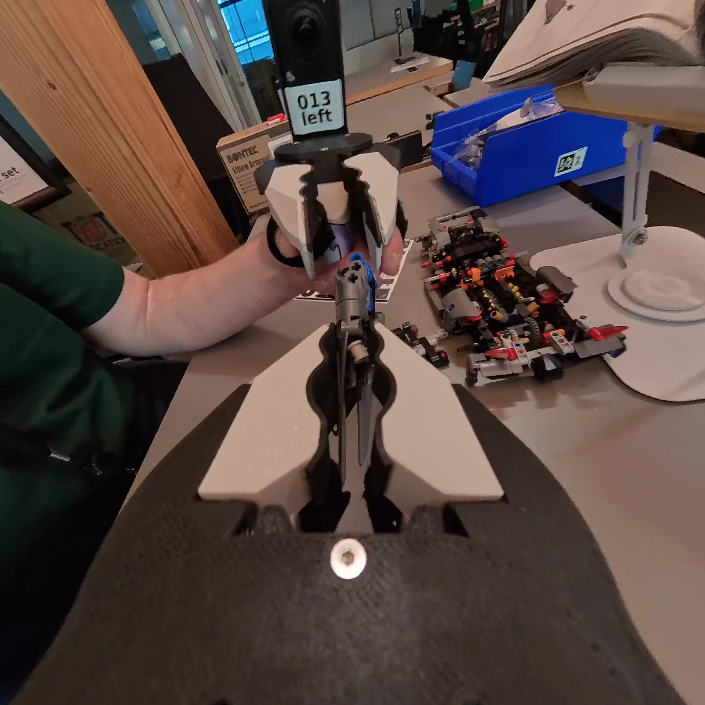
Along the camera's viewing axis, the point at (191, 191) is 70.1 cm out.
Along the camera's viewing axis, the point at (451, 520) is 6.1 cm out.
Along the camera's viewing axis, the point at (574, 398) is 24.8 cm out.
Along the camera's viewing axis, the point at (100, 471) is 28.7 cm out.
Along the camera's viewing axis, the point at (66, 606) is 28.2 cm out.
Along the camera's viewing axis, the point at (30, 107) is 52.3 cm out.
